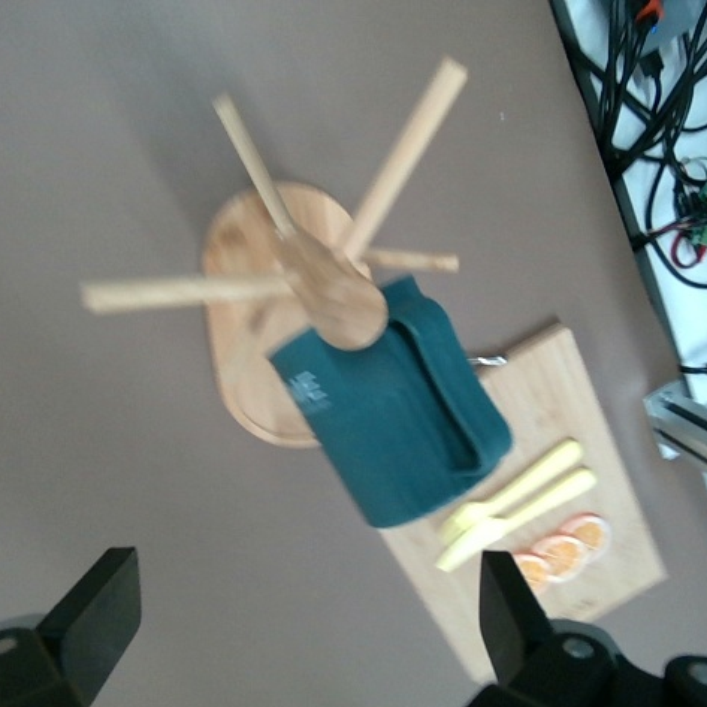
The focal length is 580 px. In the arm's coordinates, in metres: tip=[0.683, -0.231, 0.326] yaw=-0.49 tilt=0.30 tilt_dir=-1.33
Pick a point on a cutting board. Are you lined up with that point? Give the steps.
Cutting board: at (541, 392)
Where the gripper would land: (251, 325)
Gap right in the picture ≈ 0.256 m
Gap up in the picture ≈ -0.076 m
Picture right, in the arm's axes = (cos(yaw), sin(yaw)) = (cos(-0.49), sin(-0.49)) = (0.882, -0.471)
Picture up, in the arm's axes = (-sin(yaw), cos(yaw)) = (0.471, 0.882)
Move = gap right × picture right + gap up × picture up = 0.256 × (0.882, -0.471) + (-0.076) × (0.471, 0.882) = (0.190, -0.188) m
Goal = tip + move = (0.683, -0.231) + (0.190, -0.188) = (0.873, -0.419) m
Length of the move = √(0.190² + (-0.188)²) = 0.267 m
Lined up (within 0.02 m)? 0.267 ≥ 0.02, so no
